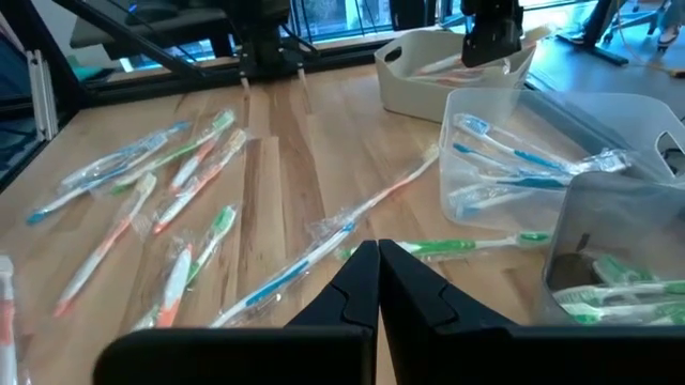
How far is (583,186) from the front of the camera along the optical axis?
0.255 m

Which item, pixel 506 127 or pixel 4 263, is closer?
pixel 4 263

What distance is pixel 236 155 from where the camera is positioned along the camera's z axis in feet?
1.523

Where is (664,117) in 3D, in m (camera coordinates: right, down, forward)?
(0.286, -0.069, 0.314)

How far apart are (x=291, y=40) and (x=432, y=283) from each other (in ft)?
2.331

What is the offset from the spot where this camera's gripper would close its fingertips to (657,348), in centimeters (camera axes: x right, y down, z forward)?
(2.1, -0.2, -7.3)

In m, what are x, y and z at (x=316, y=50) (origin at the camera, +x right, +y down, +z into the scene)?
(-0.066, -0.282, 0.692)

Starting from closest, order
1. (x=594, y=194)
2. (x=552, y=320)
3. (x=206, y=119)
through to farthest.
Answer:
(x=552, y=320)
(x=594, y=194)
(x=206, y=119)

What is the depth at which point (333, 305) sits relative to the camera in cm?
6.5

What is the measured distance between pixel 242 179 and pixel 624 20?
12.670ft

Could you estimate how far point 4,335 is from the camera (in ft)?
0.898

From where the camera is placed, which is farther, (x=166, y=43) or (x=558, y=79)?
(x=558, y=79)

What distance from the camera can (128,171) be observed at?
17.51 inches

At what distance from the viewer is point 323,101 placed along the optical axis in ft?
1.874

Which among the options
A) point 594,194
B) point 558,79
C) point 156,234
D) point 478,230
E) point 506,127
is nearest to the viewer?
point 594,194

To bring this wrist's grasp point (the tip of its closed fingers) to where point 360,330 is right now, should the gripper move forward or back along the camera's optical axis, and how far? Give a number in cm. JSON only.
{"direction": "back", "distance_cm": 7.3}

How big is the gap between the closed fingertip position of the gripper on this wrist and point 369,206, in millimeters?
256

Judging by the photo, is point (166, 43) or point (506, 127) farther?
point (166, 43)

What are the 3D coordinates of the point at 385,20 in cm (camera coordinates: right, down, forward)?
(35.5, -168.2, 339.9)

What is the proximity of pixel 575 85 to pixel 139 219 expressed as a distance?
2809 millimetres

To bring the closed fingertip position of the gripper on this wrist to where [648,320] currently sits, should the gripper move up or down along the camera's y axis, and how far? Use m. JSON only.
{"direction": "down", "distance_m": 0.061}

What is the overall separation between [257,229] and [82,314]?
0.160 m

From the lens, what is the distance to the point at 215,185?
0.416 metres

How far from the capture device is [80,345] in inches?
10.60

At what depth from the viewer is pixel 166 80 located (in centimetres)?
65.3

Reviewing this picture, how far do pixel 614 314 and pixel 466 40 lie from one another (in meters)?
0.309

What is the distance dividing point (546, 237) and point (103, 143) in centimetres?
59.6
